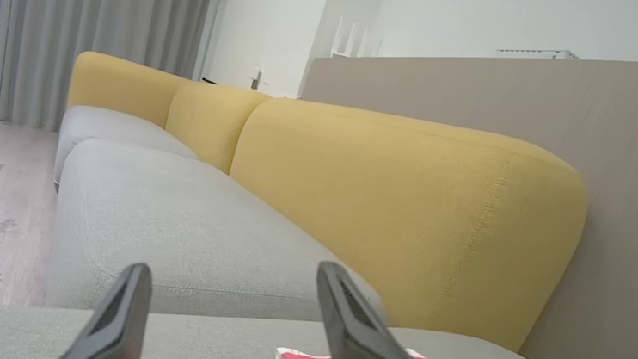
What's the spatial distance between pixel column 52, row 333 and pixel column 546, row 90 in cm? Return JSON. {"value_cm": 111.7}
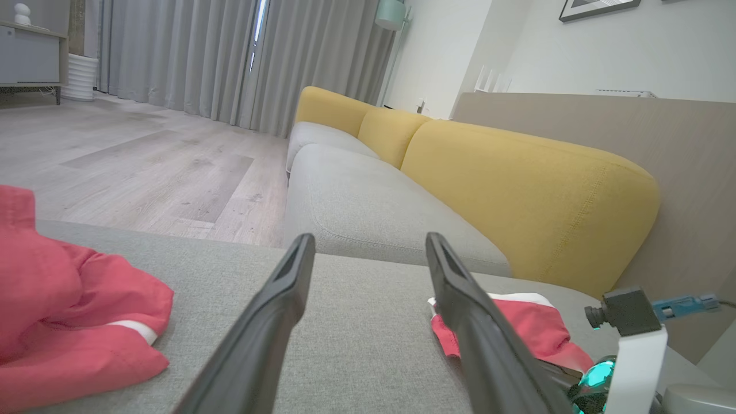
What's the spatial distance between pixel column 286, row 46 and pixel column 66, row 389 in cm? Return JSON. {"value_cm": 360.4}
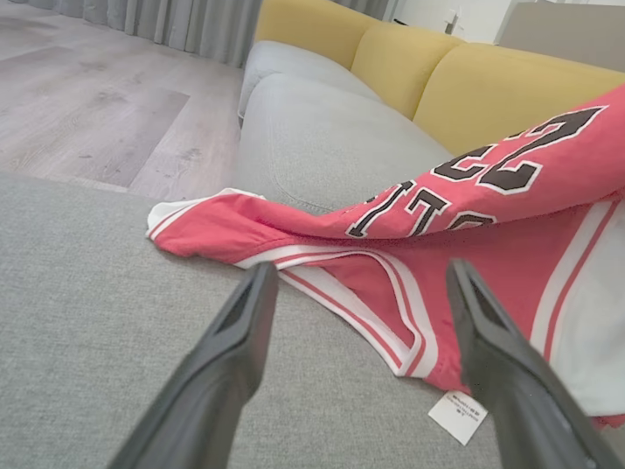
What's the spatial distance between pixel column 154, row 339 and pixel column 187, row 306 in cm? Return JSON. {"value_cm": 3.5}
